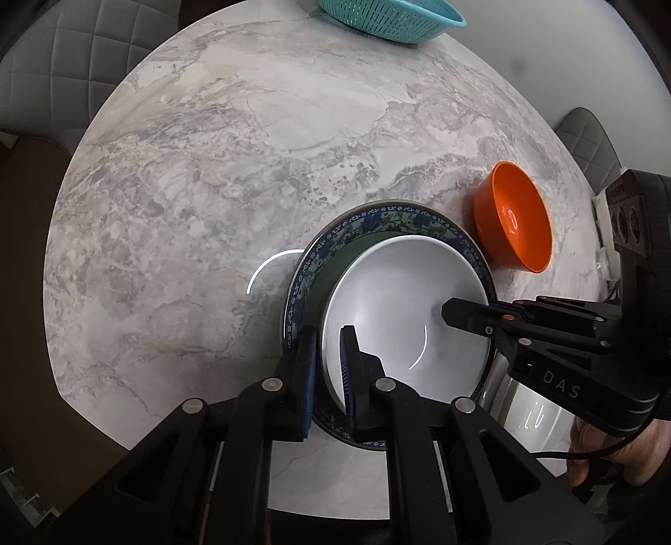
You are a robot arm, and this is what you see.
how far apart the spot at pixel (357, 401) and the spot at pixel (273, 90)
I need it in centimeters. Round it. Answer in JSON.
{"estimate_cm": 25}
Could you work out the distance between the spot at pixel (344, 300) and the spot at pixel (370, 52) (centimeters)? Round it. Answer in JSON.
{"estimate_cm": 32}
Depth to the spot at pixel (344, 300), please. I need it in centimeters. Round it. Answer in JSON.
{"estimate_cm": 13}
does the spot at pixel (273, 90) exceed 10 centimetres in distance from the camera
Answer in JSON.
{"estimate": true}
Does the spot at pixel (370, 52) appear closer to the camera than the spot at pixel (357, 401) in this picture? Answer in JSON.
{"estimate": false}
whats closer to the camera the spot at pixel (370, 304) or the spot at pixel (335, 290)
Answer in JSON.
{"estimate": "spot at pixel (335, 290)"}
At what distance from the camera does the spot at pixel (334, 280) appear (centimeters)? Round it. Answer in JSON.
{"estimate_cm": 13}
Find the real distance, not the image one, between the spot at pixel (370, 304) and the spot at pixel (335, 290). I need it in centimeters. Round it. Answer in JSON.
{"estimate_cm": 4}
